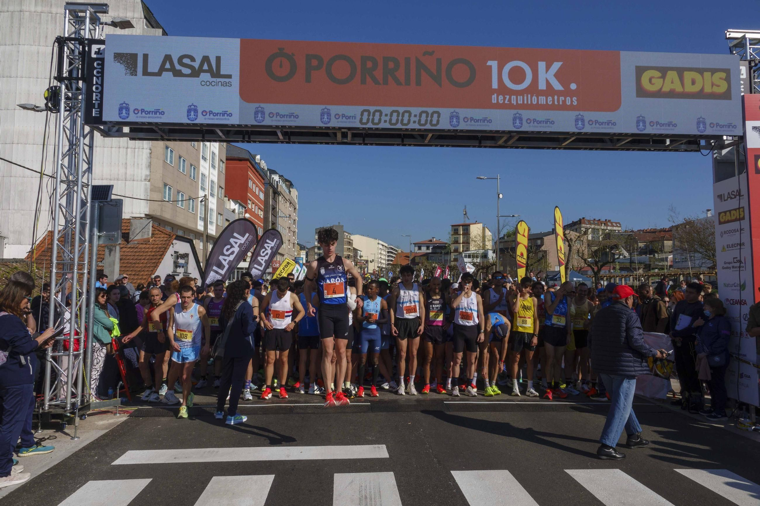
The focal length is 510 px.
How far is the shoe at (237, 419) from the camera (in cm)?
596.3
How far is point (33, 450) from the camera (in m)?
4.841
